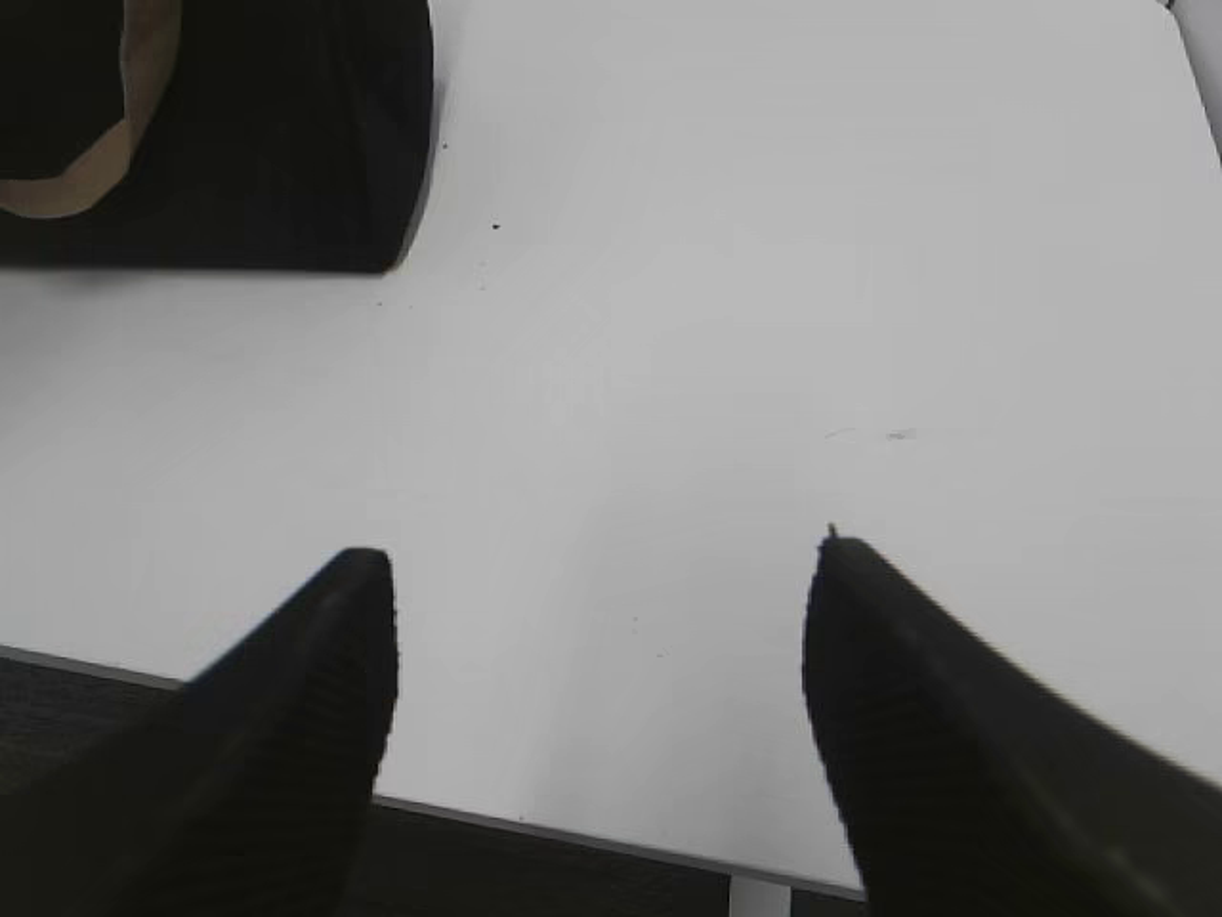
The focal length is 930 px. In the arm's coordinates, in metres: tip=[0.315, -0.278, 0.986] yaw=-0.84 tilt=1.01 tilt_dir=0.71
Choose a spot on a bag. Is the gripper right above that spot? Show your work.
Bag: pixel (65, 48)
Spot straight below the gripper: (574, 871)
Error right in the picture ~ -0.196 m
Error up in the picture ~ 0.273 m
Picture right, in the arm's axes = (cos(yaw), sin(yaw)) = (cos(-0.84), sin(-0.84)) = (0.667, -0.745)
Picture up, in the arm's axes = (-sin(yaw), cos(yaw)) = (0.745, 0.667)
Move = error right * picture right + error up * picture up = -0.196 * (0.667, -0.745) + 0.273 * (0.745, 0.667) = (0.073, 0.328) m
New position = tip + move = (0.315, -0.278) + (0.073, 0.328) = (0.388, 0.050) m
Length of the move = sqrt(0.073**2 + 0.328**2) = 0.336 m
Lined up (within 0.02 m)? 0.336 >= 0.02, so no
